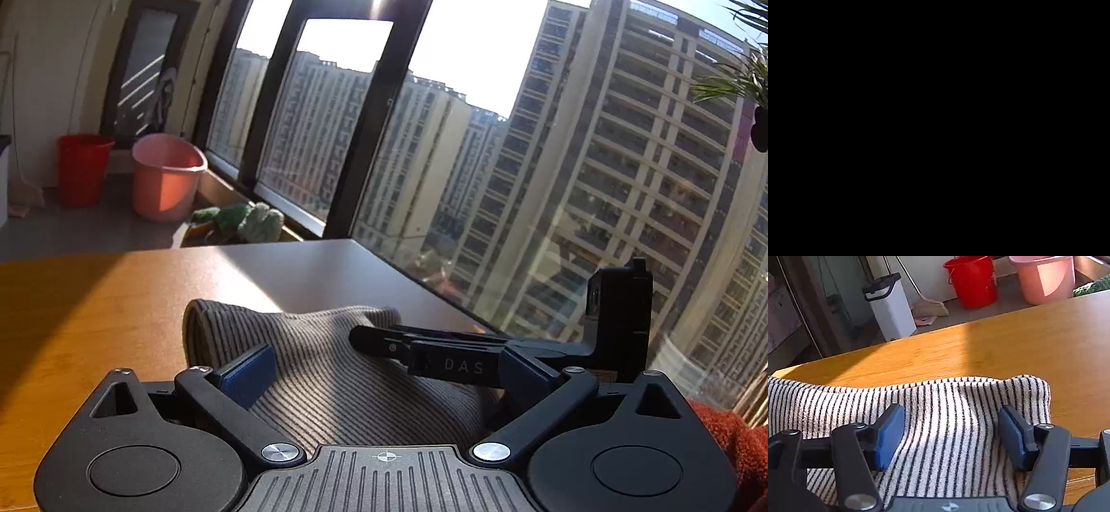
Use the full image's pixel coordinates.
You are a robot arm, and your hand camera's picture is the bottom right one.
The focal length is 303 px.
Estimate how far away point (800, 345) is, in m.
2.051
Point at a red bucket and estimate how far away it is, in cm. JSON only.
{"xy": [973, 278], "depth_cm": 189.8}
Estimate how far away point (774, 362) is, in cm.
173.3
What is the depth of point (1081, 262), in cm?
176.8
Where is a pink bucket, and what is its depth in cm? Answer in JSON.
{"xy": [1045, 267], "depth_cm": 158.5}
